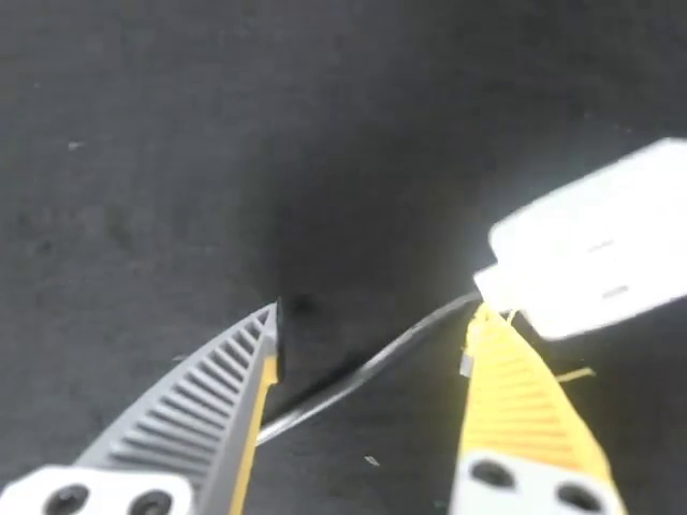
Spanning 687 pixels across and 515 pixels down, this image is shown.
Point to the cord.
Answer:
(365,371)

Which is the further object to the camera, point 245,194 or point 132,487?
point 245,194

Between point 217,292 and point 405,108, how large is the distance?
0.067 metres

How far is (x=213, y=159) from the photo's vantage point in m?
0.119

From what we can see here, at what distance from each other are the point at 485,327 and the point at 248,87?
0.262ft

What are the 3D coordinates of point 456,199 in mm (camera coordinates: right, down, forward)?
(32, -13, 126)

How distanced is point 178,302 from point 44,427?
53mm

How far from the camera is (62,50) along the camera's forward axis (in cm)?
11.1

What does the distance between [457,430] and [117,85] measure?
5.06 inches

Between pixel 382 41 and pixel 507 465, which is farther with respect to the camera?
pixel 382 41

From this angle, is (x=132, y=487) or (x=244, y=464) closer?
(x=132, y=487)

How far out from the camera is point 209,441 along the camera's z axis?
8.4 cm

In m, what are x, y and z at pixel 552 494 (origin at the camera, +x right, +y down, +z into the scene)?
(0.032, 0.035, 0.070)

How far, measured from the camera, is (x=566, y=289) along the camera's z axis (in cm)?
12.2

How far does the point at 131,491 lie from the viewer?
0.225 feet

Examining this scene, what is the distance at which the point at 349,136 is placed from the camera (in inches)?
4.73

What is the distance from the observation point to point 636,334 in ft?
0.453

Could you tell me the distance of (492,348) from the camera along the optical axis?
4.31 inches
